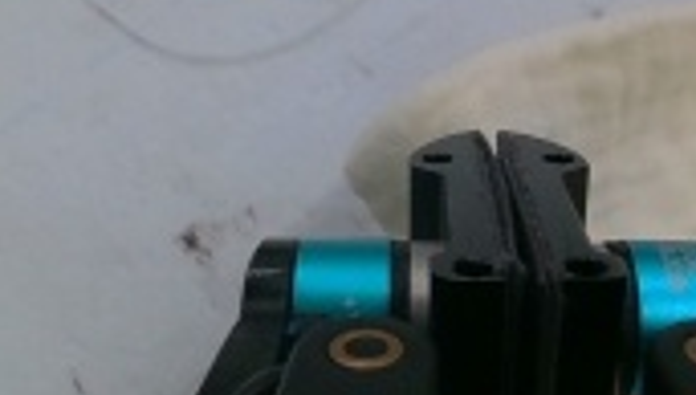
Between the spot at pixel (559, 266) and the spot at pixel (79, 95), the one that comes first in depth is the spot at pixel (559, 266).
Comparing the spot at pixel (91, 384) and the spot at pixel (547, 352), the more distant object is the spot at pixel (91, 384).
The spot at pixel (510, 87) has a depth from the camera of 14.5 centimetres.
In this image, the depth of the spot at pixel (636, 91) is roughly 14.7 centimetres.
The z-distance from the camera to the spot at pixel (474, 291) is 8.1 centimetres.
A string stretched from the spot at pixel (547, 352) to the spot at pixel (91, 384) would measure 7.9 centimetres.
